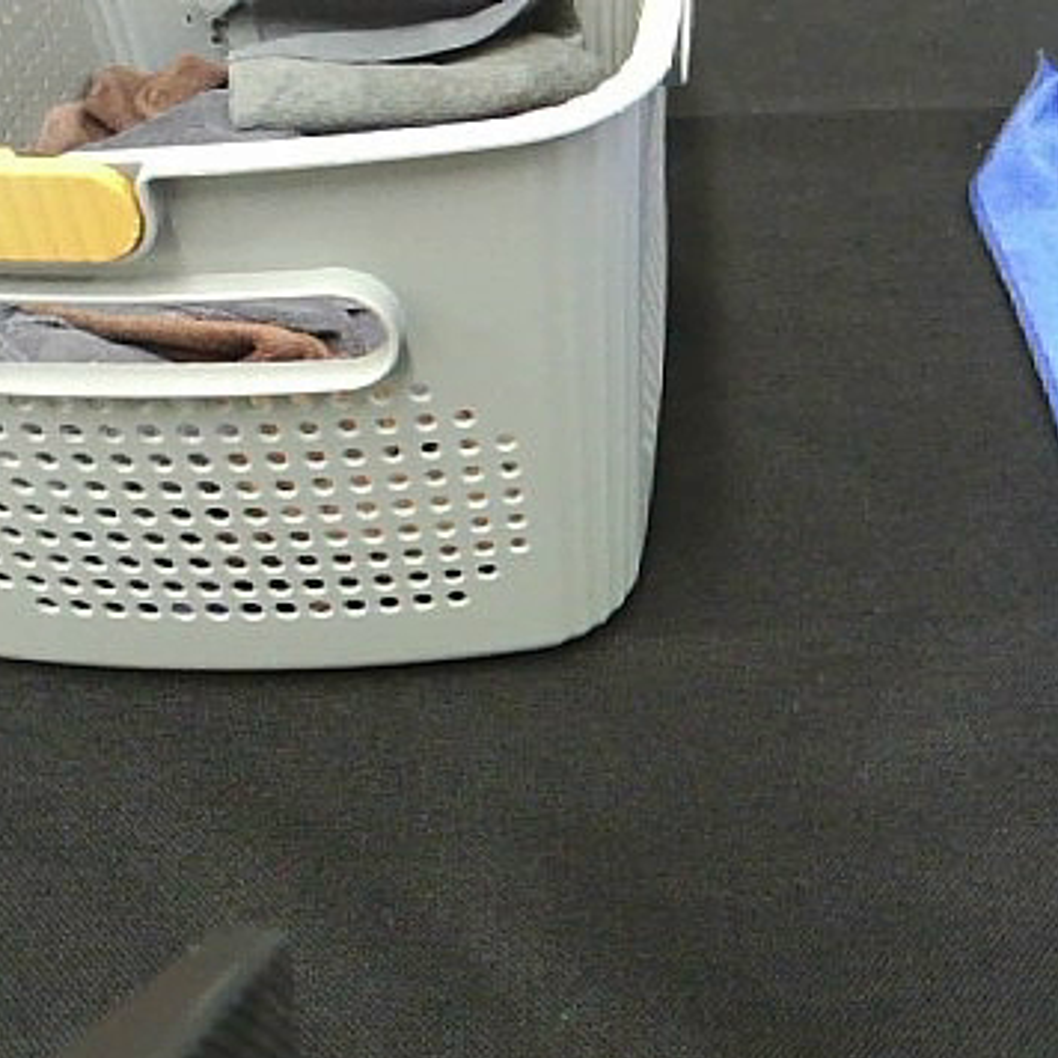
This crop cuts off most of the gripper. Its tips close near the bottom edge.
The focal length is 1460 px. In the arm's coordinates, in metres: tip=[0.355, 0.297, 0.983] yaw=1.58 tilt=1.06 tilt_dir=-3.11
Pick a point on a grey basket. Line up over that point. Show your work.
Grey basket: pixel (239, 417)
Spot straight below the gripper: below the image
Error right in the image ≈ -0.120 m
Error up in the image ≈ 0.249 m
Image right, in the arm's axes = (cos(yaw), sin(yaw)) = (cos(1.58), sin(1.58)) = (-0.009, 1.000)
Image up, in the arm's axes = (-sin(yaw), cos(yaw)) = (-1.000, -0.009)
Move = error right * image right + error up * image up = -0.120 * (-0.009, 1.000) + 0.249 * (-1.000, -0.009) = (-0.248, -0.122) m
Target = tip + move = (0.355, 0.297) + (-0.248, -0.122) = (0.107, 0.175) m
Length of the move = sqrt((-0.248)^2 + (-0.122)^2) = 0.276 m
Lined up to begin with (within 0.02 m)? 0.276 >= 0.02, so no
